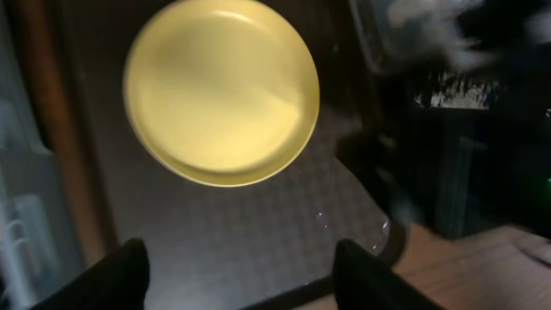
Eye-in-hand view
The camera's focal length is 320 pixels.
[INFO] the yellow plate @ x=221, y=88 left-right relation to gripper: Left.
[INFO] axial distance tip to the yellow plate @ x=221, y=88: 0.240 m.
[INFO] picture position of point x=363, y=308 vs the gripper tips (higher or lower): Lower.
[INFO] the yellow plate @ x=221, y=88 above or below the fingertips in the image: Above.
